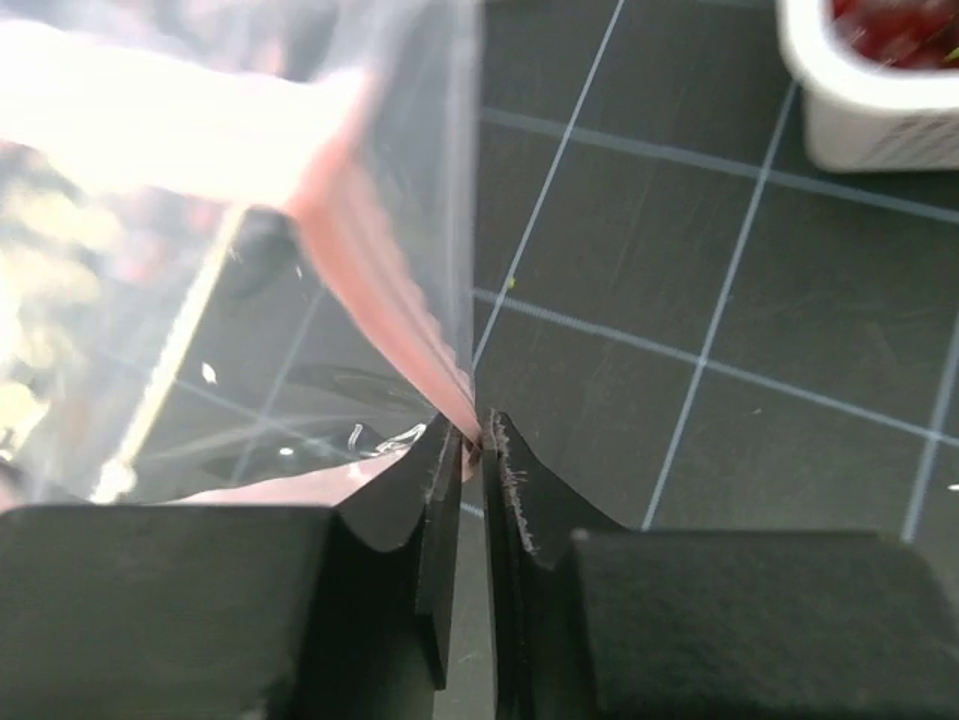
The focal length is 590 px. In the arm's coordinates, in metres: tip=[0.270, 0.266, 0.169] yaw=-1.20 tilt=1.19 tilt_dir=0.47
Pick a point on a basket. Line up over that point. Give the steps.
Basket: at (884, 131)
Where the gripper would land: (546, 486)
Error right in the picture: about 0.151 m
Error up in the picture: about 0.134 m
Picture right, in the arm's axes = (cos(yaw), sin(yaw)) = (cos(-1.20), sin(-1.20)) = (0.362, -0.932)
Picture up, in the arm's axes = (-sin(yaw), cos(yaw)) = (0.932, 0.362)
Move = error right * picture right + error up * picture up = 0.151 * (0.362, -0.932) + 0.134 * (0.932, 0.362) = (0.180, -0.092) m
Target = tip + move = (0.270, 0.266) + (0.180, -0.092) = (0.450, 0.174) m
Distance to move = sqrt(0.180^2 + (-0.092)^2) = 0.202 m
Lined up already (within 0.02 m)? 0.202 >= 0.02, so no
